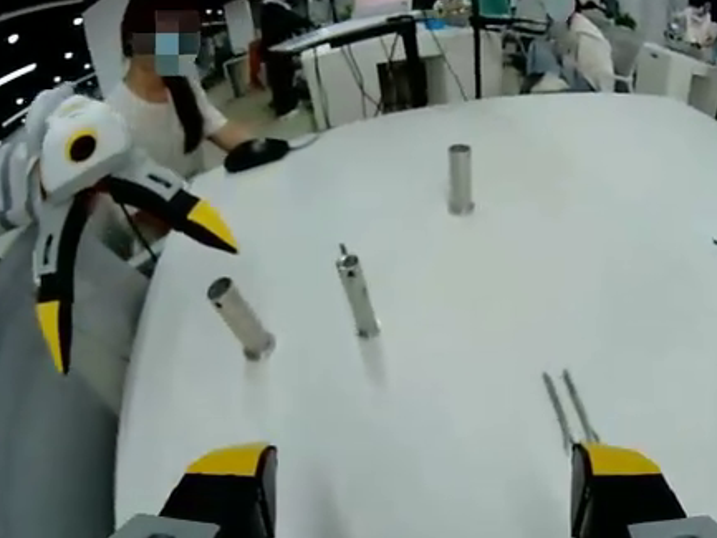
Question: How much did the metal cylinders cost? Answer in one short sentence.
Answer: The photo can't tell us their price.

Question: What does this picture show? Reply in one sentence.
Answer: A robot workspace seen from a gripper camera, with upright metal cylinders and thin metal rods on a table, another robotic gripper at the left, and a person seated behind it.

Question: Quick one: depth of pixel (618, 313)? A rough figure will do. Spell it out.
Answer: Twenty centimetres

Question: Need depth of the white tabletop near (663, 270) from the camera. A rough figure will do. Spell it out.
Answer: Twenty-one centimetres

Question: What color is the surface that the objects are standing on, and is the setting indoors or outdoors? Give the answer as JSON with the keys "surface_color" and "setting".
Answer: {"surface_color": "white", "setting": "indoors"}

